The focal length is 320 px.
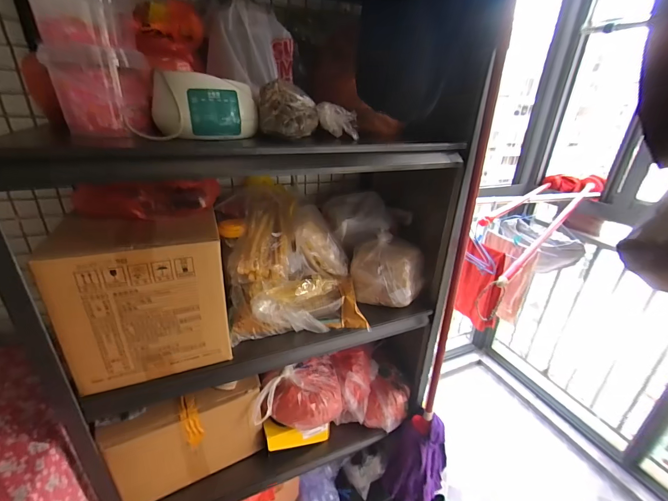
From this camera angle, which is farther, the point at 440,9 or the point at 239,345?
the point at 239,345

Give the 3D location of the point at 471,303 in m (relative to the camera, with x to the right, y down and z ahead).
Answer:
(0.582, 0.224, 1.372)

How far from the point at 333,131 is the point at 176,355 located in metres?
0.55

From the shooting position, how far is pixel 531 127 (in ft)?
4.67

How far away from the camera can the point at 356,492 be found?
3.888 ft

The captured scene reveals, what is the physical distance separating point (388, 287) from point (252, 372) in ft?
1.45

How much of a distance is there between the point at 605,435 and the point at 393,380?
1086 millimetres

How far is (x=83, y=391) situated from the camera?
1.952 feet

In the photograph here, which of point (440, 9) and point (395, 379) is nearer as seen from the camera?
point (440, 9)

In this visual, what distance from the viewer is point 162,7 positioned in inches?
24.89

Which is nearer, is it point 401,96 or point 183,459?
point 401,96

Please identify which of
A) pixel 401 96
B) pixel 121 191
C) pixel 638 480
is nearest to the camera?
pixel 401 96

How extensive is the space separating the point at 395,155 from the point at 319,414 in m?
0.70

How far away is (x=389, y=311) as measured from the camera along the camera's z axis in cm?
95.7

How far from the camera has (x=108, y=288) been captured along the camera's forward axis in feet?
1.77

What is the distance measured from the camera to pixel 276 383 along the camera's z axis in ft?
2.91

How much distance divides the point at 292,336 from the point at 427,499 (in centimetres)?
69.9

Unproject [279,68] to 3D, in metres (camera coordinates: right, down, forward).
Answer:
(-0.122, -0.408, 0.727)

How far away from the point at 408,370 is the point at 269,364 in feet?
1.73

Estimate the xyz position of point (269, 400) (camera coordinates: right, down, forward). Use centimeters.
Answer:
(-17.1, 40.0, 86.1)

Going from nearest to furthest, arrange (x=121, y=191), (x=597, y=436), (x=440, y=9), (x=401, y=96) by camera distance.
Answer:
(x=440, y=9) → (x=401, y=96) → (x=121, y=191) → (x=597, y=436)

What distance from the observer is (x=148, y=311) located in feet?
1.92

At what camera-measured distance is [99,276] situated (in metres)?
0.53
